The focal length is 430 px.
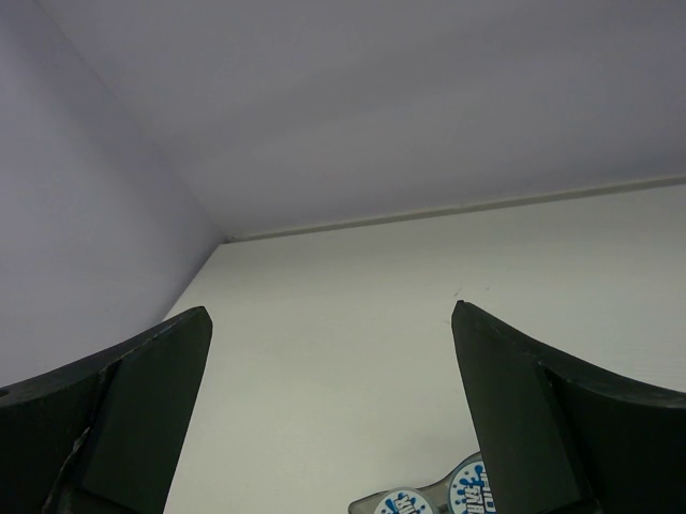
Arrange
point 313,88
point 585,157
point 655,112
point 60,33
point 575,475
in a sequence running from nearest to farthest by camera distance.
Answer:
1. point 575,475
2. point 655,112
3. point 585,157
4. point 313,88
5. point 60,33

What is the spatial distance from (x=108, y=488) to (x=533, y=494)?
3.45 inches

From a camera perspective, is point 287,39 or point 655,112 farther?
point 287,39

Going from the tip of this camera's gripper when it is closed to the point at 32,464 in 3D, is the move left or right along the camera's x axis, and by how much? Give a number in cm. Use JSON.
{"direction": "left", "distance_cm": 4.4}

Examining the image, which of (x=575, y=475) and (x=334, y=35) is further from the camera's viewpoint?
(x=334, y=35)

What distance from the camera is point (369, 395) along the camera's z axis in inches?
21.90

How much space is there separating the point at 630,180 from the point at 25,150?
0.98 metres

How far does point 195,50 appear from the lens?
28.60 inches

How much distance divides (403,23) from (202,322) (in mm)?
586

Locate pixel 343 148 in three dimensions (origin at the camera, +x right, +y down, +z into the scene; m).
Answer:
(-0.003, -0.206, 0.781)

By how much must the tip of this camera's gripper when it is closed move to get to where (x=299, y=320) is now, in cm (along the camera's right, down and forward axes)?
(-7.3, 8.4, 58.0)

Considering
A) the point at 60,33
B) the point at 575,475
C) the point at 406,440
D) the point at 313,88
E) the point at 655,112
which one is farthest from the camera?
the point at 60,33

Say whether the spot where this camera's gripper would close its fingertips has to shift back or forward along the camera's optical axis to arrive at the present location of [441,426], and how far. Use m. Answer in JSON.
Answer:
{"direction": "forward", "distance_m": 0.333}

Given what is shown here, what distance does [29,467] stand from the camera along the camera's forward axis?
2.56 inches

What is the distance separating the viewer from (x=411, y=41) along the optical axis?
23.76 inches

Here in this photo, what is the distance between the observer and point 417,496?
34.5cm

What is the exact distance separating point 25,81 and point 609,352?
0.96 metres

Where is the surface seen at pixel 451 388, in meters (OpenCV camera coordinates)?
(0.129, 0.155, 0.512)

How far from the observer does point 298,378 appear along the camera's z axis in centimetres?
63.4

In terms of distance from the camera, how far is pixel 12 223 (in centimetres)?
69.5

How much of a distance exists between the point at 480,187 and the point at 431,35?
26.8 cm

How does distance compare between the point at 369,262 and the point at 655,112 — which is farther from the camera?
the point at 369,262

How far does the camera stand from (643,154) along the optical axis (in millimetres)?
606

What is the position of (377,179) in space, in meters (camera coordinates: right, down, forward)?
(0.062, -0.154, 0.806)

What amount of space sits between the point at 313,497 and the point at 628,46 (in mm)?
665

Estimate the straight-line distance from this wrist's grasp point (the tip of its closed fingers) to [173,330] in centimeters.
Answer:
5.3

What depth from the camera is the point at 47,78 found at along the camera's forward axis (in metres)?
0.74
